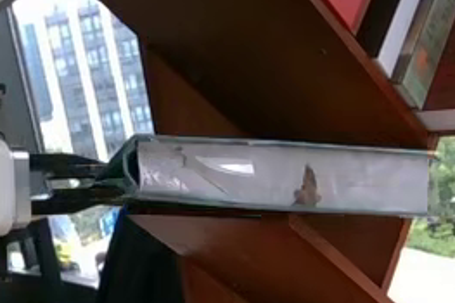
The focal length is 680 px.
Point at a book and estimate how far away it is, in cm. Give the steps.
Position in the image: (282, 174)
Endpoints: (264, 210), (267, 141)
Apparent size = √((267 - 264)² + (210 - 141)²) = 69 px
Physical size ≈ 3.6 cm
Distance from the camera = focal length · physical size / apparent size = 680 · 3.6 / 69 = 35.5 cm
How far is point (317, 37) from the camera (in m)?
0.368
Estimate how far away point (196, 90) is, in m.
0.491
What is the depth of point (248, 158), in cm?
35.0
